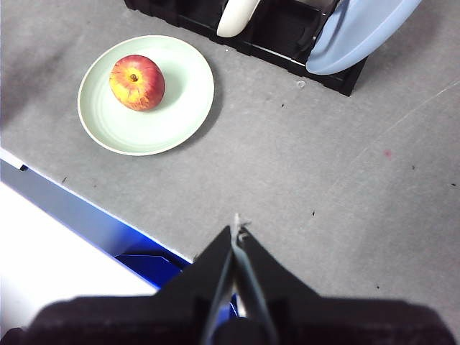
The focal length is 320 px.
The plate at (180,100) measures 20 centimeters across.
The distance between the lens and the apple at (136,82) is 43 centimeters.
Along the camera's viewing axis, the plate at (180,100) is 49 centimeters out.
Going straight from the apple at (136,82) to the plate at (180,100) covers 7 centimeters.
